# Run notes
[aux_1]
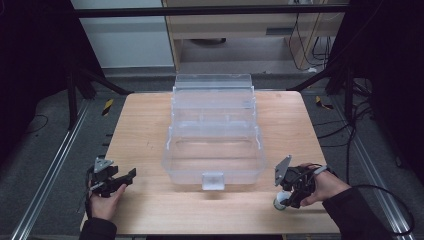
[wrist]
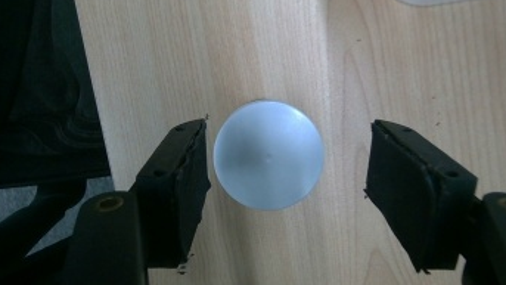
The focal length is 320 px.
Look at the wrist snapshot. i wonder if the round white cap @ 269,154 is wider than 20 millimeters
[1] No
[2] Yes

2

